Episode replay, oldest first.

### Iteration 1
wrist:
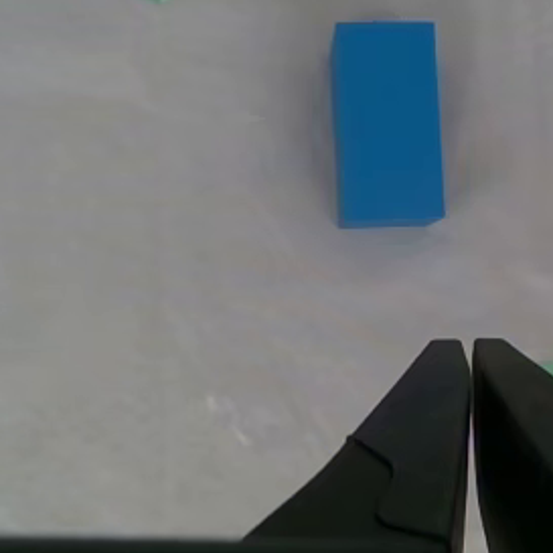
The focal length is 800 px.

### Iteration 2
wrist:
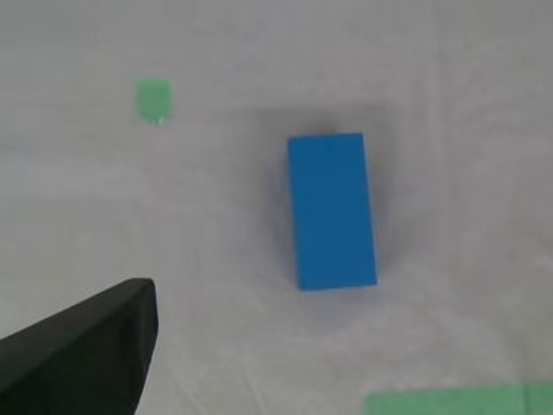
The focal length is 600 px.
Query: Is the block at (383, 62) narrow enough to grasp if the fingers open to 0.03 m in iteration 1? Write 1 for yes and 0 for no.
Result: 0
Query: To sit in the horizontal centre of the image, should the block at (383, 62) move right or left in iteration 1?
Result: Left
